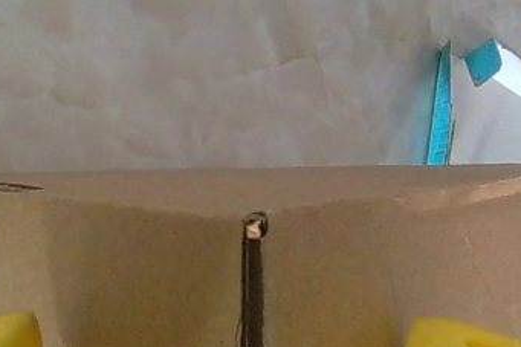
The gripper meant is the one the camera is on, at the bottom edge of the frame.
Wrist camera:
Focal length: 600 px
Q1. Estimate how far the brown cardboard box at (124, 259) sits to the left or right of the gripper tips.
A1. left 1.5 centimetres

